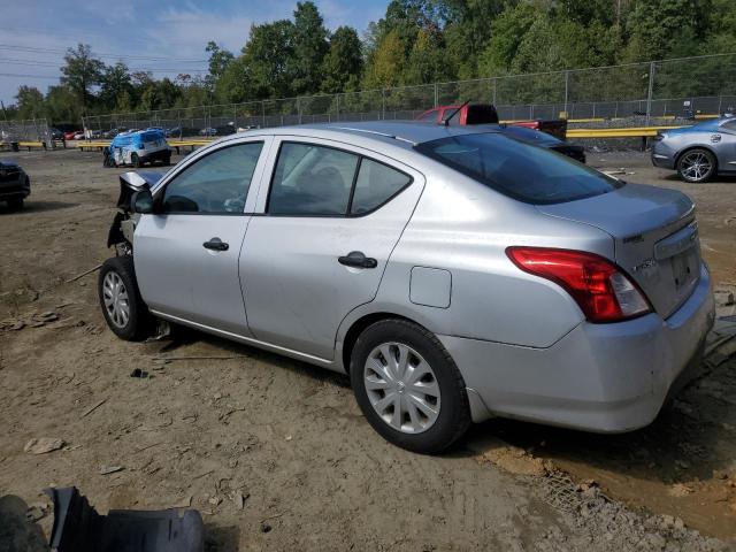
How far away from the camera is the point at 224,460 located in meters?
3.27

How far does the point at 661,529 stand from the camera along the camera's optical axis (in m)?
2.59

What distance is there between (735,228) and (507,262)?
7124mm

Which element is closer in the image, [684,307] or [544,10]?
[684,307]

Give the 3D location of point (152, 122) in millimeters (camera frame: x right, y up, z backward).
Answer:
(-15525, 11054, -44812)

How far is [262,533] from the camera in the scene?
8.89ft

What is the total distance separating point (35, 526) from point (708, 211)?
999cm

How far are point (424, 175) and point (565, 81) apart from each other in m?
24.1

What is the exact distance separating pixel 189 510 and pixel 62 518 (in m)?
0.54

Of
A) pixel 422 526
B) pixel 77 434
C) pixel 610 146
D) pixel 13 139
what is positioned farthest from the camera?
pixel 13 139

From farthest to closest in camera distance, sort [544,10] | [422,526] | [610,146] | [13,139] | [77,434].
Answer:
[544,10] > [13,139] > [610,146] > [77,434] > [422,526]

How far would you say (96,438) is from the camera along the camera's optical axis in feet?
11.6

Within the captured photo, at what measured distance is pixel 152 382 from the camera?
14.0 feet

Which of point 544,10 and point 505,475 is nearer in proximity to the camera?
point 505,475

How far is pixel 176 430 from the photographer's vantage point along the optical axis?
360 cm

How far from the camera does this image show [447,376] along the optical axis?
2908 mm

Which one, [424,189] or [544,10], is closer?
[424,189]

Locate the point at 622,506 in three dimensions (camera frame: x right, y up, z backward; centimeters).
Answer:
(113, -102, -275)

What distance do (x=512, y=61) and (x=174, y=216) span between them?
67.4m

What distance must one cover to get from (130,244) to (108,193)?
12.2m

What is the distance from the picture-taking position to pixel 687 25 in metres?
60.2

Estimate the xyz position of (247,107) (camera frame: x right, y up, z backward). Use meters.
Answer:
(-7.16, 10.03, -37.06)

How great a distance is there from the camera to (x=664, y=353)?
266 centimetres
